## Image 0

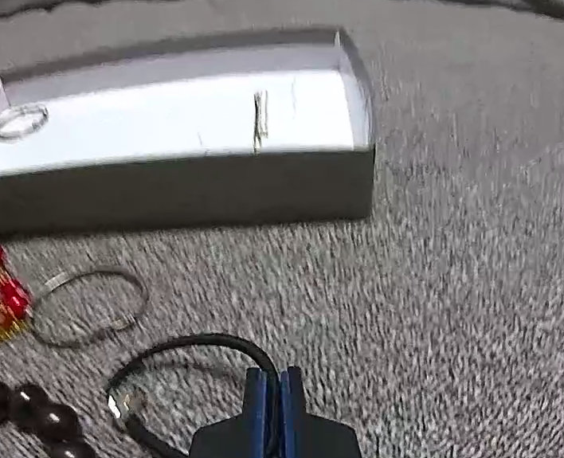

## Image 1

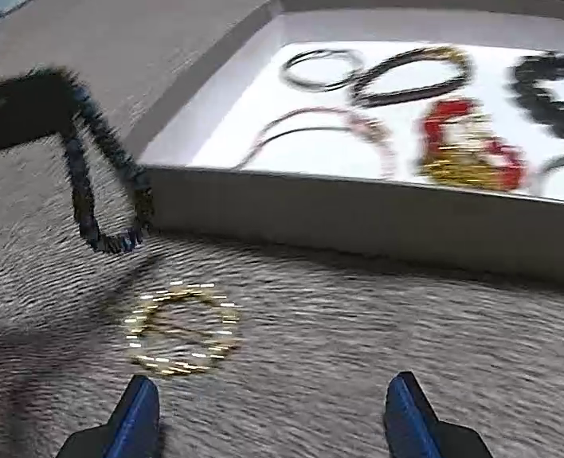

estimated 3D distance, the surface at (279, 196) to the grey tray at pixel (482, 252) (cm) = 6.7
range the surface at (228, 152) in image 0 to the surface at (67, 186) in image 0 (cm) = 7.5
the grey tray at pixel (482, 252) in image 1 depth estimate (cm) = 14.3
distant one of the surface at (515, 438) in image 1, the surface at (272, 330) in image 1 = surface at (272, 330) in image 1
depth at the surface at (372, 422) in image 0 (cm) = 12.9
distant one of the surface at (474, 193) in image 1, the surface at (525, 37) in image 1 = surface at (525, 37) in image 1
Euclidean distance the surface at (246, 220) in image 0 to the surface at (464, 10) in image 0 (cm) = 51.5
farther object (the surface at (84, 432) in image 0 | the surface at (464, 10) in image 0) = surface at (464, 10) in image 0
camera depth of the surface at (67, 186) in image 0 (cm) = 20.3
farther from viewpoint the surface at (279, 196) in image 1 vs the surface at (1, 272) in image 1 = surface at (1, 272) in image 1
